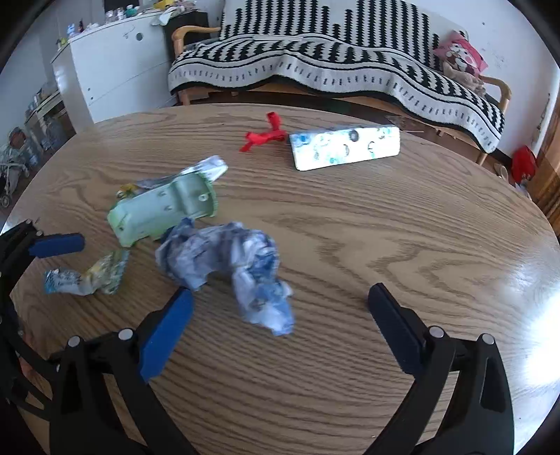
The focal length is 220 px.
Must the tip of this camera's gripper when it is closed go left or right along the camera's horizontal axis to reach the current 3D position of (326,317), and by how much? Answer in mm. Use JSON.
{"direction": "right", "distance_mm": 24}

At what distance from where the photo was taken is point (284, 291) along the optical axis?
0.306 feet

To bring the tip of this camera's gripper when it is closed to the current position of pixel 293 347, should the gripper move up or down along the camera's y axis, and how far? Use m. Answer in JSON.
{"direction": "down", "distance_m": 0.025}

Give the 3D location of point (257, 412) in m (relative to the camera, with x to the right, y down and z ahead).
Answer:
(-0.012, 0.093, 0.079)

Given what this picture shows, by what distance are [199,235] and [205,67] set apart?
1005 millimetres

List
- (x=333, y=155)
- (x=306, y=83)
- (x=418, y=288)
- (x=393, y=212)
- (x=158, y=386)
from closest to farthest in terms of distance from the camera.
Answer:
(x=158, y=386), (x=418, y=288), (x=393, y=212), (x=333, y=155), (x=306, y=83)

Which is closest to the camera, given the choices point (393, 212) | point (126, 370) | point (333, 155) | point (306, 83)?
point (126, 370)

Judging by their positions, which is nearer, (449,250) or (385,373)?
(385,373)

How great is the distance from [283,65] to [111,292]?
2.885 feet

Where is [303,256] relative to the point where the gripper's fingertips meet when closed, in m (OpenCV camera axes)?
(0.013, -0.020, 0.004)

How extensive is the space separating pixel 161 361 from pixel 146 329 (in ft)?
0.05

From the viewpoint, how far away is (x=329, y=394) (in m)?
0.09

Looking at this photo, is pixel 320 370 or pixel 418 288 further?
pixel 418 288

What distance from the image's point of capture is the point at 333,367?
94mm

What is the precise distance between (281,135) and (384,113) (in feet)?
4.93

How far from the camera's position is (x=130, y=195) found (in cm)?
16.1

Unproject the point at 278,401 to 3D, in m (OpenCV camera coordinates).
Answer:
(-0.001, 0.087, 0.083)

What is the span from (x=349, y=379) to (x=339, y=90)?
2.925 feet

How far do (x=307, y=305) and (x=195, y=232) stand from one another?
7.5 centimetres

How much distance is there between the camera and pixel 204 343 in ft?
0.33

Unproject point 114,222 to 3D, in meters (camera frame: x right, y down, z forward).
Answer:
(-0.116, -0.005, 0.117)

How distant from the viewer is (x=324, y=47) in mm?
618

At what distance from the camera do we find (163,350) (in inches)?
2.74

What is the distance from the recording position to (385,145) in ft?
0.60

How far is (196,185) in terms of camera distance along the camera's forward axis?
13.6cm

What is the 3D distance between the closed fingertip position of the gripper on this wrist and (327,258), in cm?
3.3

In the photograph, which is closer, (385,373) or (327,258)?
(385,373)
